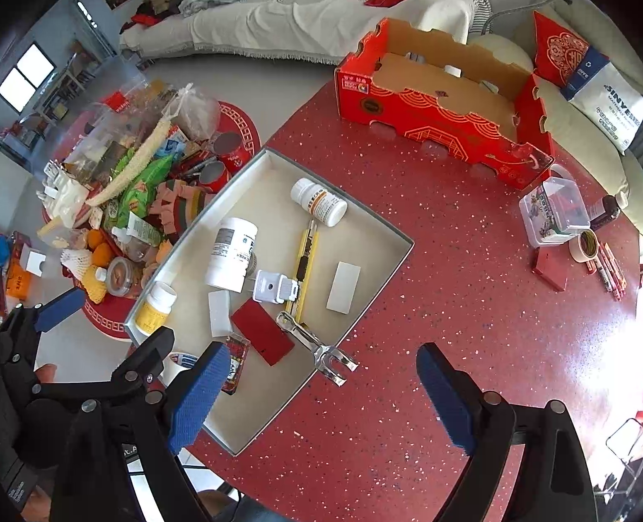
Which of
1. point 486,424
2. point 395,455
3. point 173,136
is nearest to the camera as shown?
point 486,424

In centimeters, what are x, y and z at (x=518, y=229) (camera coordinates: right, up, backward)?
(26.2, 4.5, -26.5)

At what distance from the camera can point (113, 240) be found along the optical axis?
0.510 m

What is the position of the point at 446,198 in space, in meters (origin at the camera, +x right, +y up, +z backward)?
(0.155, 0.079, -0.285)

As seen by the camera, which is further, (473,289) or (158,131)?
(158,131)

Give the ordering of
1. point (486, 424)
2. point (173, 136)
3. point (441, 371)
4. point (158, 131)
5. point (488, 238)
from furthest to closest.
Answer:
point (173, 136), point (158, 131), point (488, 238), point (441, 371), point (486, 424)

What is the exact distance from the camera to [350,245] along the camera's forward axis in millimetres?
275

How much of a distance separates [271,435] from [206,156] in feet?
2.090

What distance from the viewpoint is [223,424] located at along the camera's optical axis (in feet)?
0.756

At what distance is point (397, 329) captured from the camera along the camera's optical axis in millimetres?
252

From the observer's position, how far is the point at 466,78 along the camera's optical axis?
344mm

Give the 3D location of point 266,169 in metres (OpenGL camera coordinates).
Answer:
(-0.071, 0.120, -0.312)

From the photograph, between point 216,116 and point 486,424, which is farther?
point 216,116

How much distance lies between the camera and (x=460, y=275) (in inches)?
10.20

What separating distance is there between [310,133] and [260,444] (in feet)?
1.329

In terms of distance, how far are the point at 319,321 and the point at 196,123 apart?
23.23 inches

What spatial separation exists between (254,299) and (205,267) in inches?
3.43

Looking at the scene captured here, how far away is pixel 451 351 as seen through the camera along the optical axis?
23.8 cm

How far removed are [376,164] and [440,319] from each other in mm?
204

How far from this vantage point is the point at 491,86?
1.078ft

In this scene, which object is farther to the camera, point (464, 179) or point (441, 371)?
point (464, 179)

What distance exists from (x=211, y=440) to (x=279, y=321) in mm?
189

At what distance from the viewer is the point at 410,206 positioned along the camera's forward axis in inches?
11.32
